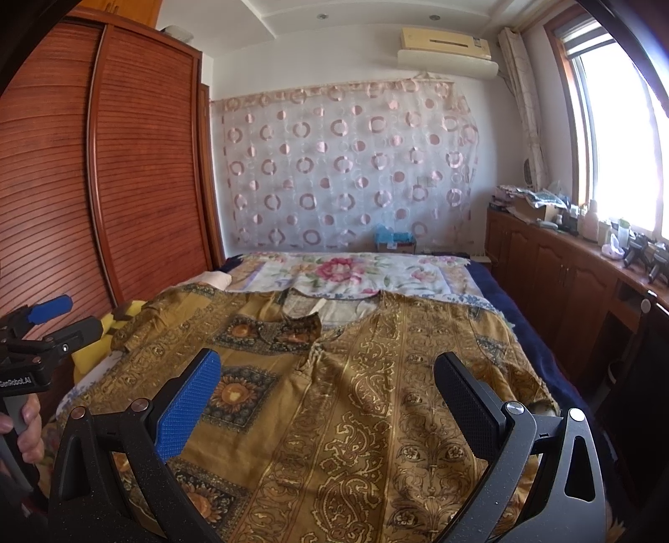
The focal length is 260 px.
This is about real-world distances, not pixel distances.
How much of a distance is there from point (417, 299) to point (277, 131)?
2053 millimetres

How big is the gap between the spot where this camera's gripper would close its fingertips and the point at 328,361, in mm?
194

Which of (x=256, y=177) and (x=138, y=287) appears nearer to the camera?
(x=138, y=287)

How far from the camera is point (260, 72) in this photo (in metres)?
1.736

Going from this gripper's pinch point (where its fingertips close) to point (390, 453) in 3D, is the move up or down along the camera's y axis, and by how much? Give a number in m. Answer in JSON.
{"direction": "down", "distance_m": 0.119}

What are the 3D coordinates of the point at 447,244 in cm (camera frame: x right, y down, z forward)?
(103.7, -27.9, 205.2)

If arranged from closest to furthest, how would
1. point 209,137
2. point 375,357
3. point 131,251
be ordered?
point 375,357 → point 131,251 → point 209,137

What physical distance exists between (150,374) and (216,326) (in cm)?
14.5

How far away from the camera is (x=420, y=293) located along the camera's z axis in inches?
41.70

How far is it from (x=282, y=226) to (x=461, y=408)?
2.274 meters

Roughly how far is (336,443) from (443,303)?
318 millimetres

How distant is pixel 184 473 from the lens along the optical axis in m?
0.160

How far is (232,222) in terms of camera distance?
2.310 meters

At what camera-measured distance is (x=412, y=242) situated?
1.939 meters

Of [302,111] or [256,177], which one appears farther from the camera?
[256,177]

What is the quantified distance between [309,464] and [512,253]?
1958mm

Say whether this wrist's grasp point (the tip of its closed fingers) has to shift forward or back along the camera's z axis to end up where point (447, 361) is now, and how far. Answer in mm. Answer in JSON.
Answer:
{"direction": "back", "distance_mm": 39}

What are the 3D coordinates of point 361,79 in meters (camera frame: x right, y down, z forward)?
(0.282, -1.642, 1.667)

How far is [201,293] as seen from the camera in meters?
0.469

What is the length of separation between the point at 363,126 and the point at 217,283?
186.6 centimetres

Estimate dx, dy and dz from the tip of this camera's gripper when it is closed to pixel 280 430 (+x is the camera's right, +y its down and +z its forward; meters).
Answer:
(-0.049, 0.119, 0.094)

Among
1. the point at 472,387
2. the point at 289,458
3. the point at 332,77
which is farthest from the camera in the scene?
the point at 332,77

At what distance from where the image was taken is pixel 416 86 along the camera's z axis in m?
1.594

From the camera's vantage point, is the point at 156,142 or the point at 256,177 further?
the point at 256,177

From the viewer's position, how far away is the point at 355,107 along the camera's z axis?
5.793 feet

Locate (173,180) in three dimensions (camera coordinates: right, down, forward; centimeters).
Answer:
(-75.7, -47.5, 103.9)

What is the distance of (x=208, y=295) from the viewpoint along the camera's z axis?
0.477 metres
